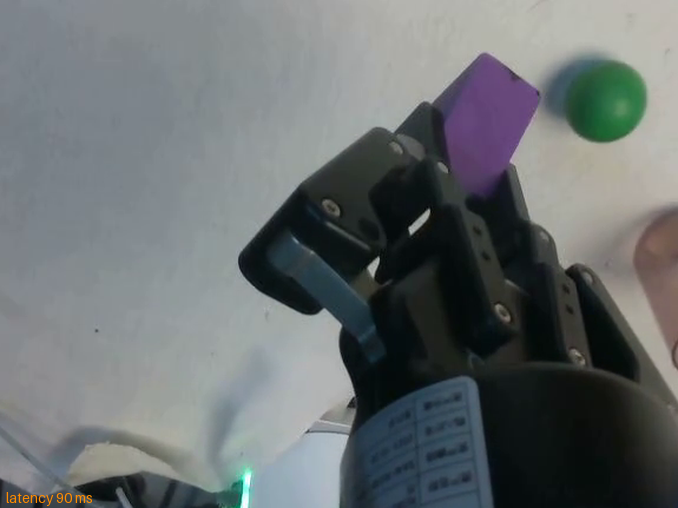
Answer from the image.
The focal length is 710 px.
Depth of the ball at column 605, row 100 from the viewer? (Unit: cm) Maybe 38.2 cm.
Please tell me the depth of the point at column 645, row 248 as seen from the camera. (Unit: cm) I'd estimate 48.4 cm.
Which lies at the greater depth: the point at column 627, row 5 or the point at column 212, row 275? My answer is the point at column 212, row 275.
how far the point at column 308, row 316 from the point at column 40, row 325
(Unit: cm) They're about 20.0 cm apart.
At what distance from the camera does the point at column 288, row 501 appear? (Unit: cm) Maybe 58.9 cm.
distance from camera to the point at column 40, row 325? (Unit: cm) Approximately 54.4 cm.
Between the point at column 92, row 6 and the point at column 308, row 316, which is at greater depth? The more distant is the point at column 308, row 316.
